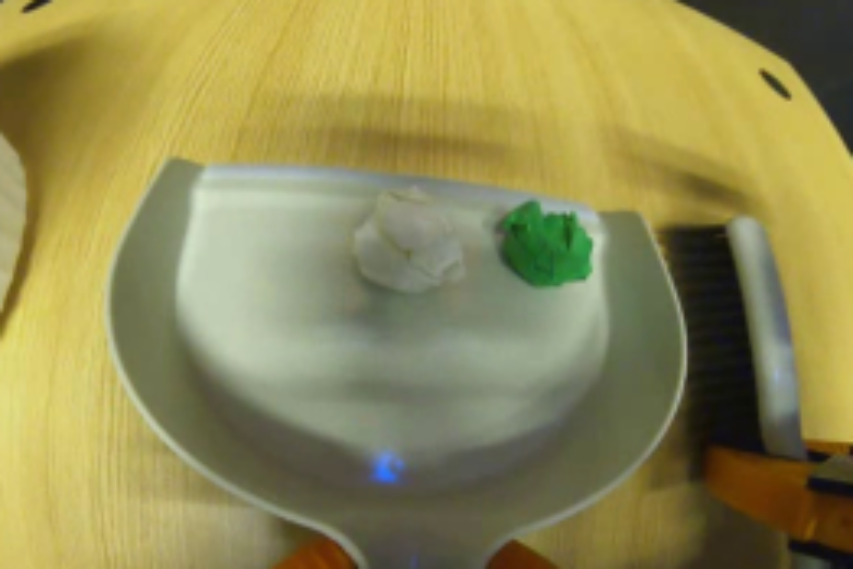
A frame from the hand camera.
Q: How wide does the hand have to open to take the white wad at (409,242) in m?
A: 0.040 m.
